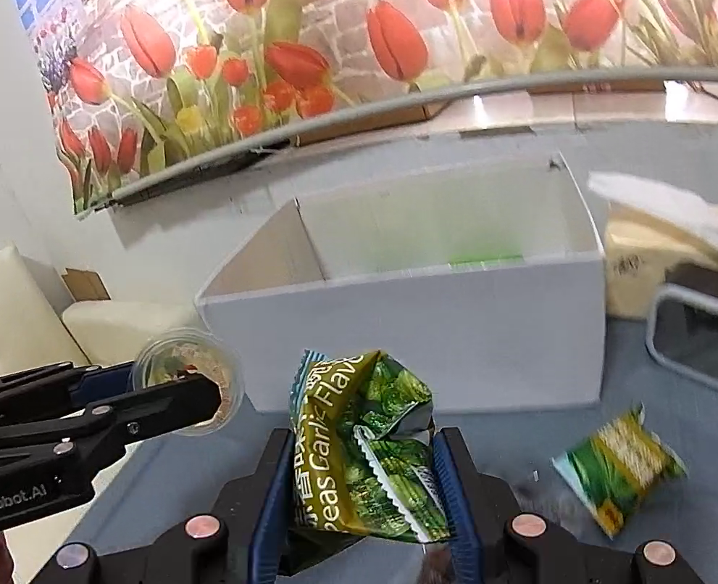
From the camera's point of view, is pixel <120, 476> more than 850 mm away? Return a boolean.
false
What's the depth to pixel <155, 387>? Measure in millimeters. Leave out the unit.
155
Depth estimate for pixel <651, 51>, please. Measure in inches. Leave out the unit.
14.0
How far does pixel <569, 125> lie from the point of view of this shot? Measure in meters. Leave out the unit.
0.441
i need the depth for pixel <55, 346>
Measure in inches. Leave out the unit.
43.5
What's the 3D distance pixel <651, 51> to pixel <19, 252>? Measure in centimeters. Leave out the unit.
157.9
